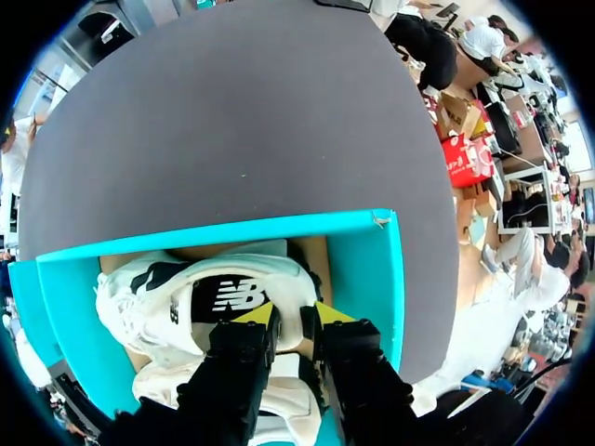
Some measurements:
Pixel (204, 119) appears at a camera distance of 8.8 in.
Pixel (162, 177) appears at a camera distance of 8.5 in.
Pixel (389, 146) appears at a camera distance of 9.6 in.
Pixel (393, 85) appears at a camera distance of 9.9 in.
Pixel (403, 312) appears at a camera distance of 3.5 in.
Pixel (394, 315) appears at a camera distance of 3.5 in.
